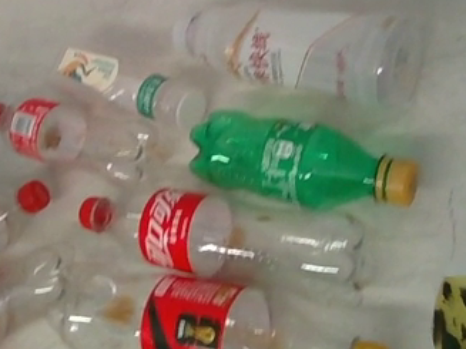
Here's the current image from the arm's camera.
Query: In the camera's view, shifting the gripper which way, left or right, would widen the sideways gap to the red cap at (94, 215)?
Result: right
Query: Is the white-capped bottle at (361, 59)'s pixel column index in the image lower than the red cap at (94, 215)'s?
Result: no
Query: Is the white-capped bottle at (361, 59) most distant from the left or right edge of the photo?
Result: left
